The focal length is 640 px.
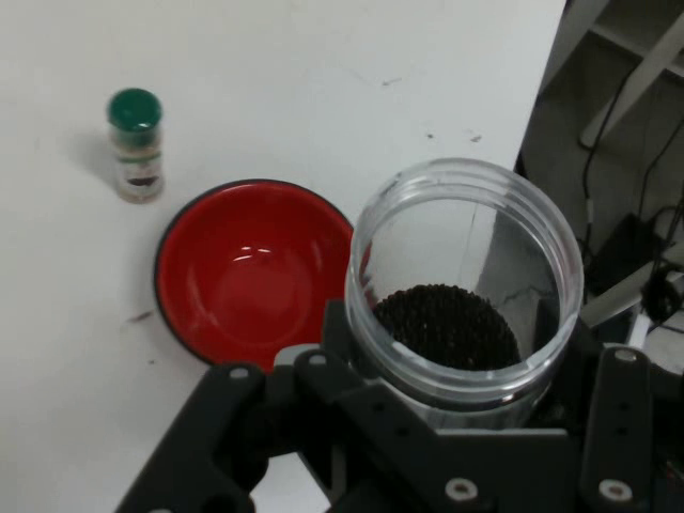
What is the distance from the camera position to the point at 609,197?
4.350ft

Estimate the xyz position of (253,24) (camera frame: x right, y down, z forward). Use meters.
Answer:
(-0.087, -0.227, 0.636)

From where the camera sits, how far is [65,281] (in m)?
0.49

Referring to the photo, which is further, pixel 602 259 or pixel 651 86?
pixel 651 86

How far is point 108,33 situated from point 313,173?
0.23 meters

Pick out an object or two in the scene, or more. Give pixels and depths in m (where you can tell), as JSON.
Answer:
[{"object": "bottle", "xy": [136, 144], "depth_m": 0.458}, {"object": "jar", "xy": [464, 311]}, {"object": "red bowl", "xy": [252, 274], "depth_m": 0.517}]

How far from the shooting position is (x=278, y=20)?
0.65m

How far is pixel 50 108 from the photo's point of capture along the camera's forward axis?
0.55 m

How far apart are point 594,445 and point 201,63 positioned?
1.847ft

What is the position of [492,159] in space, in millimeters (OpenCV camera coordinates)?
(144, -92, 625)

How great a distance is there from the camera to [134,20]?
0.61m

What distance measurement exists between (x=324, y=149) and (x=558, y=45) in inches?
33.24

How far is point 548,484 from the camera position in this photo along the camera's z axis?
10.4 centimetres

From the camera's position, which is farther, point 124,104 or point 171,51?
point 171,51

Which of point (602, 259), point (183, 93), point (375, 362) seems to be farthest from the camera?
point (602, 259)

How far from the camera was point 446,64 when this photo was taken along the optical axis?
0.67 metres

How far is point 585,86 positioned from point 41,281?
1.29m

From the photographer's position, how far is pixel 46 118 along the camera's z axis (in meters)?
0.54
